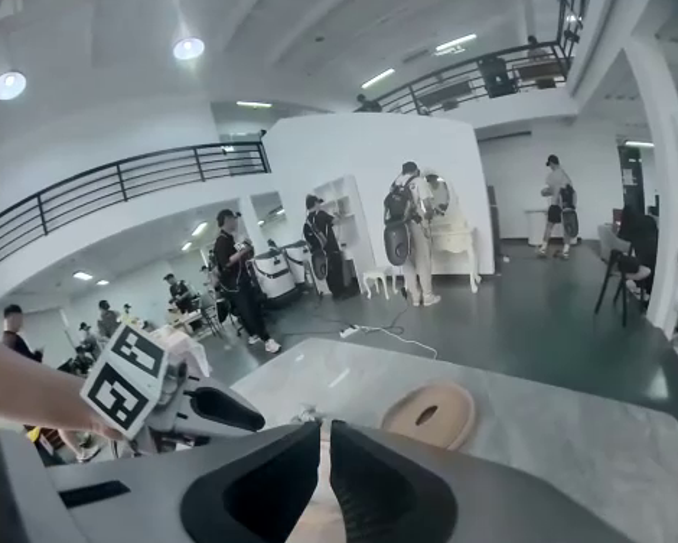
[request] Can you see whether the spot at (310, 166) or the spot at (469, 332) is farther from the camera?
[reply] The spot at (310, 166), I'd say.
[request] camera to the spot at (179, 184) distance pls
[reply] 330 cm.
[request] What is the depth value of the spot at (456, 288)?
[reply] Somewhere near 280 cm.
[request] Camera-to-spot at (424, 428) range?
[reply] Approximately 35 cm.
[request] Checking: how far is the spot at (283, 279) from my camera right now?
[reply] Maybe 398 cm.
